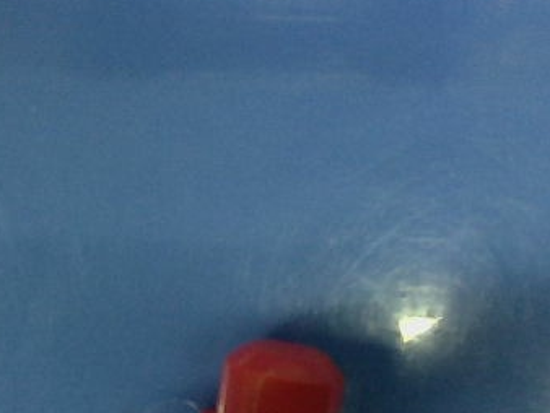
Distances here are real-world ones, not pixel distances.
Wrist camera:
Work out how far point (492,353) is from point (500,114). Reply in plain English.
Just about 5.8 centimeters.
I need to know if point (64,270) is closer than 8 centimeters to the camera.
No
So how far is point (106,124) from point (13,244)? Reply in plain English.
Roughly 3.6 centimeters.
